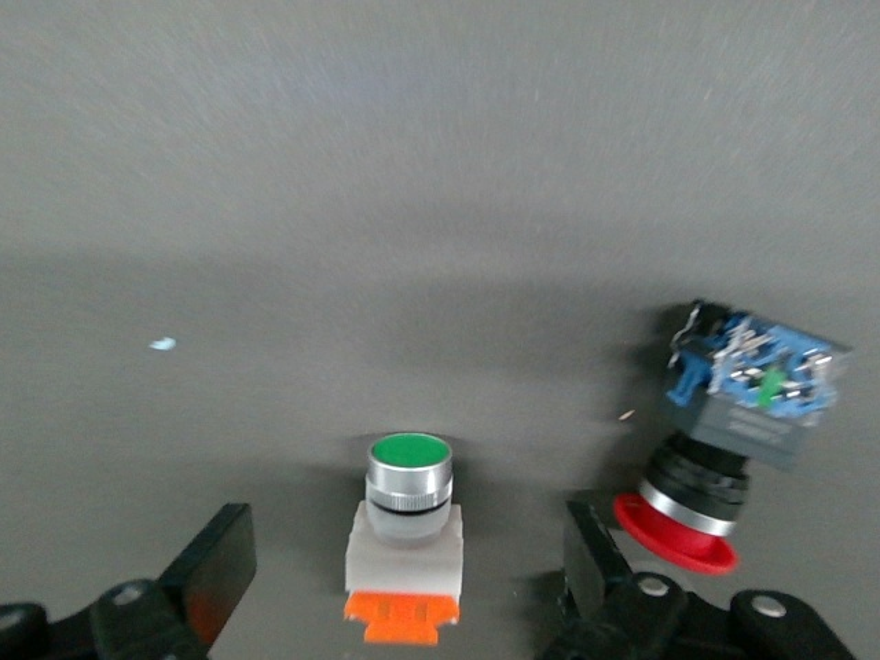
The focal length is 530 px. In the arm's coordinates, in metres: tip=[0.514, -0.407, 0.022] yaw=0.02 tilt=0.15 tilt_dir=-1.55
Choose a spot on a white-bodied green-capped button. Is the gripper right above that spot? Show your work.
White-bodied green-capped button: at (403, 532)
Where the gripper would land: (410, 537)
Error right in the image ≈ -0.002 m
Error up in the image ≈ 0.003 m
Image right, in the arm's axes = (cos(yaw), sin(yaw)) = (cos(0.02), sin(0.02)) = (1.000, 0.020)
Image up, in the arm's axes = (-sin(yaw), cos(yaw)) = (-0.020, 1.000)
Move = error right × image right + error up × image up = -0.002 × (1.000, 0.020) + 0.003 × (-0.020, 1.000) = (-0.002, 0.003) m
Target = tip + move = (0.514, -0.407) + (-0.002, 0.003) = (0.512, -0.404) m
Distance to move = √((-0.002)² + 0.003²) = 0.004 m
Lined up (within 0.02 m)? 0.004 < 0.02, so yes
